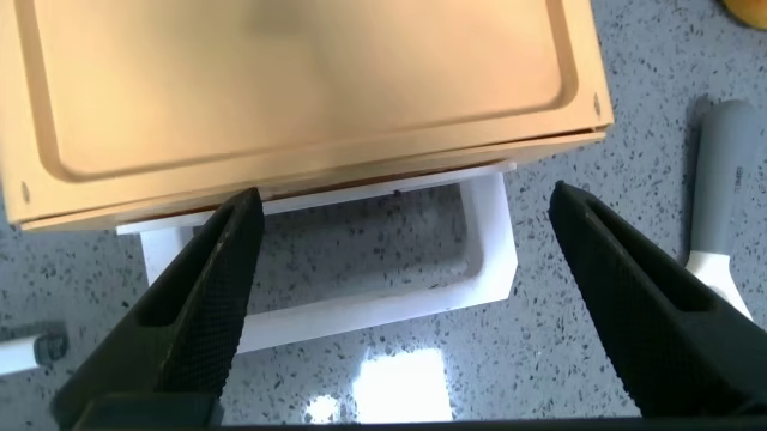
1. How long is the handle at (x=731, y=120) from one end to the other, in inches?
Somewhere around 3.3 in.
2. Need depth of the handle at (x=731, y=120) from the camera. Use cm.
Looks like 20.7 cm.
